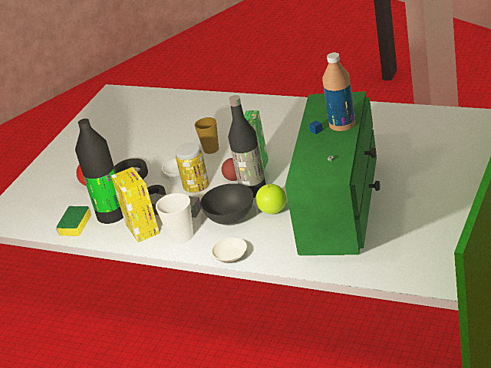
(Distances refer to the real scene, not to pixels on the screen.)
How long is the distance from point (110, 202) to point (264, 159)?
0.46 meters

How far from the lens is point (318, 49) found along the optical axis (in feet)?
18.02

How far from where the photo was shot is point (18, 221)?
2931mm

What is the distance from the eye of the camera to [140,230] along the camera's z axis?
2.73 meters

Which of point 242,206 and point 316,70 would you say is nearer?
point 242,206

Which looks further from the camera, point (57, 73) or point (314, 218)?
point (57, 73)

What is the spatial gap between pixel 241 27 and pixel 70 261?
6.932ft

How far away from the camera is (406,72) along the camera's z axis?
5.13m

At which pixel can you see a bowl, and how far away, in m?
[227, 203], 2.805 m

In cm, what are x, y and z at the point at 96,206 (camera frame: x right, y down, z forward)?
(-41.3, 6.3, 282.3)

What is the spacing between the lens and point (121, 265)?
423.8 cm

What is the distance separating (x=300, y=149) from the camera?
2585mm

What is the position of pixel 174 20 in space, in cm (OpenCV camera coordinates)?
(-41.0, -94.7, 590.0)

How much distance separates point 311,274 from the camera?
252.1cm

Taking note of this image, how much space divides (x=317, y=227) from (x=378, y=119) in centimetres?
64.5

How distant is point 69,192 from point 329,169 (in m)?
0.90

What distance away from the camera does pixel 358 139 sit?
2.60 metres

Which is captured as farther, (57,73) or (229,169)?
(57,73)
